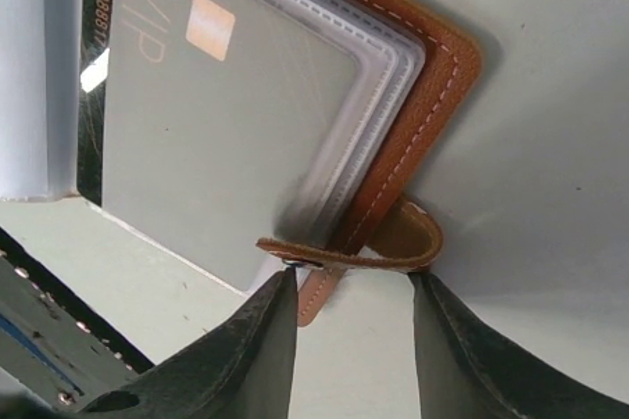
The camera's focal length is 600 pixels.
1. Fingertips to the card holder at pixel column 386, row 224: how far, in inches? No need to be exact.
1 inch
